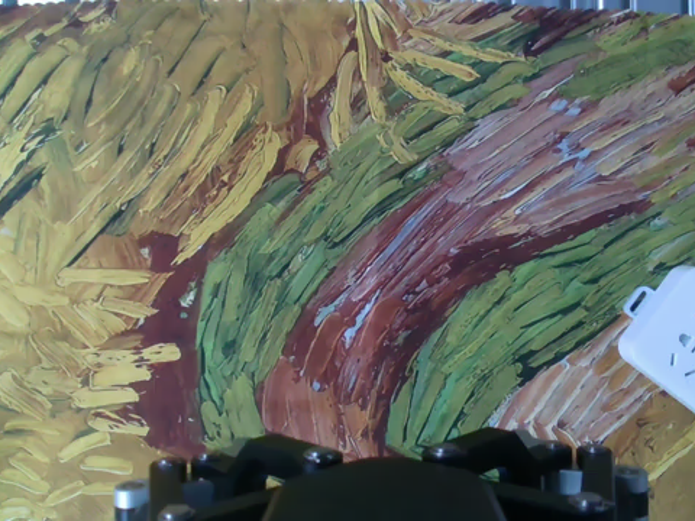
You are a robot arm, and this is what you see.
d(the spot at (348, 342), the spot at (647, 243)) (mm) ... 205
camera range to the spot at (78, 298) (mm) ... 433
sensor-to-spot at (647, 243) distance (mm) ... 414
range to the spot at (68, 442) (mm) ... 435
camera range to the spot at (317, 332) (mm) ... 427
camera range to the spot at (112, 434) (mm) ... 433
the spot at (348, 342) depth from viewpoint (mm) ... 425
